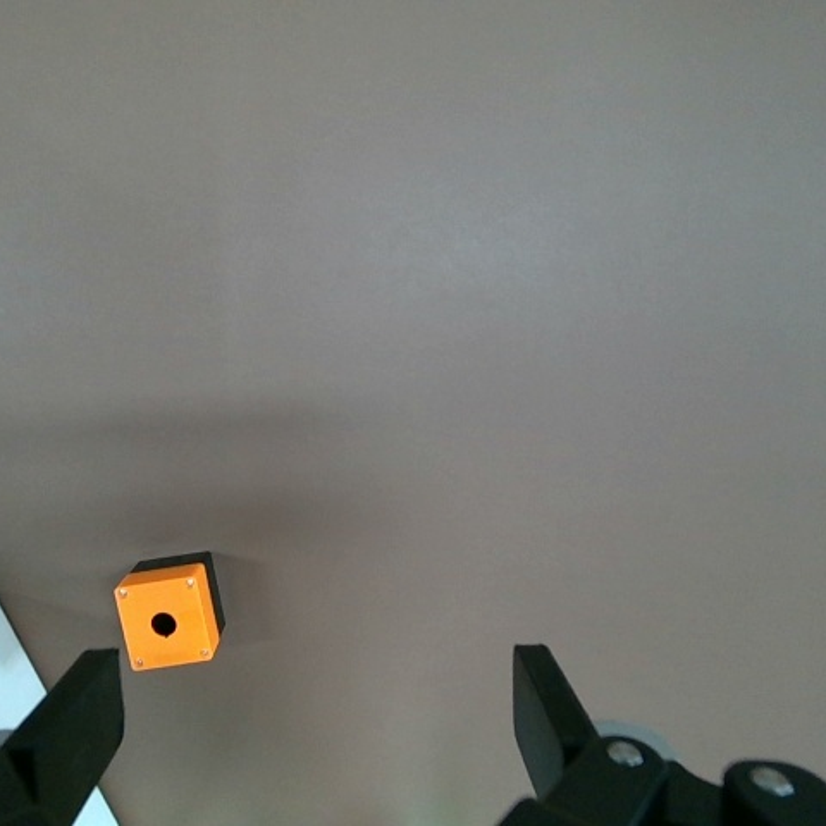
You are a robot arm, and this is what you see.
(1) How far does the TCP still need to travel forward to reach the level of the orange box seen at (x=169, y=597)? Reply in plain English.
Solution: The fingertips would draw even with the orange box seen at (x=169, y=597) after a forward move of 39.3 cm.
(2) Work out how far left or right the orange box seen at (x=169, y=597) is from the claw. Reply in plain English.
Solution: The off-center distance of the orange box seen at (x=169, y=597) from the gripper centerline is 15.1 cm left.
